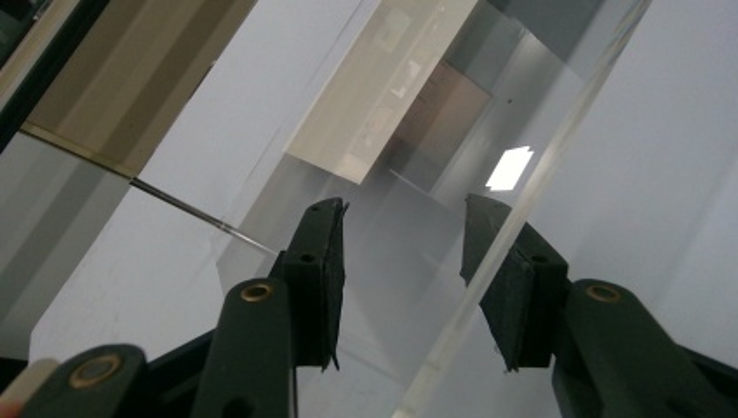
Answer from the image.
- Quick sanity check: the point at x=484, y=363 more than 30 cm out from the camera? Answer yes or no.
- No
- Quick sanity check: the point at x=195, y=79 more than 70 cm out from the camera? Answer yes or no.
- Yes
- Quick sanity check: the point at x=348, y=289 more than 45 cm out from the camera? Answer yes or no.
- No
- Quick sanity check: the point at x=72, y=128 more than 300 cm out from the camera? Answer yes or no.
- No
- Quick sanity check: the point at x=242, y=225 more than 36 cm out from the camera? Answer yes or no.
- No
- Quick sanity check: the point at x=397, y=349 more than 20 cm out from the camera? Answer yes or no.
- No
- how about the point at x=143, y=312, is it farther than 17 cm from the camera
Answer yes or no.
- Yes
- What distance is there between the point at x=195, y=79 and the point at x=348, y=289?
- I get 141.4 cm.
